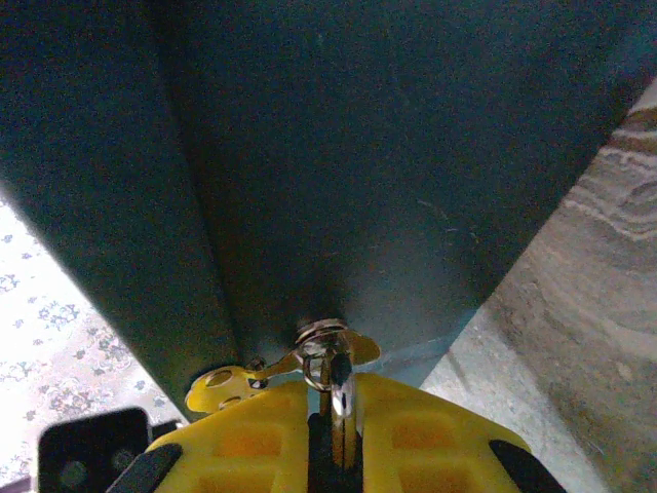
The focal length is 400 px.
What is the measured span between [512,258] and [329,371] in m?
0.046

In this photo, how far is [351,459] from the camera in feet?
0.244

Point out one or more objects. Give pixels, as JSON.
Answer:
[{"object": "key ring", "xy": [309, 374]}]

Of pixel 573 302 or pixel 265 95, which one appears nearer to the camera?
pixel 265 95

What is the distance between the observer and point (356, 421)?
0.077 metres

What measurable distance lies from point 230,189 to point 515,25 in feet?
0.132

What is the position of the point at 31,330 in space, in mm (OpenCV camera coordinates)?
(-380, 107, 504)

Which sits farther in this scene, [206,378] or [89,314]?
[89,314]

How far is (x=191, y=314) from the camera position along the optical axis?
0.071 metres

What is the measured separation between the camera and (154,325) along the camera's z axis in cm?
7.0

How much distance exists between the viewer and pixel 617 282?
0.063 meters

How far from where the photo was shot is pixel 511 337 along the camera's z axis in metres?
0.092

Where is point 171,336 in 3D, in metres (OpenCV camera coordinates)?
(-0.030, 0.017, 0.075)

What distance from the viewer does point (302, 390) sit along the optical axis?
8.4 cm

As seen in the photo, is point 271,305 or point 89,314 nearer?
point 271,305

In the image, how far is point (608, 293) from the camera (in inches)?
2.57

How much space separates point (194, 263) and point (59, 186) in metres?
0.022

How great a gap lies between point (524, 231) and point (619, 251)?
18mm
